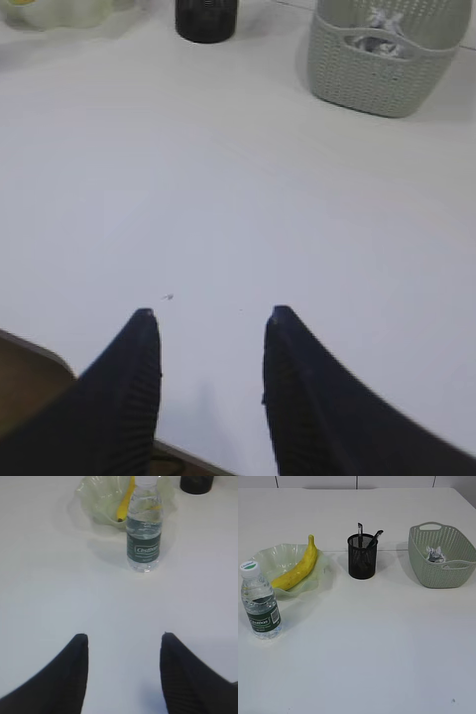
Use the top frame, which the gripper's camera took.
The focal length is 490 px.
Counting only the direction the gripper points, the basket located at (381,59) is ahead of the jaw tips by 15.5 inches.
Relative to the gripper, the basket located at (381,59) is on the right.
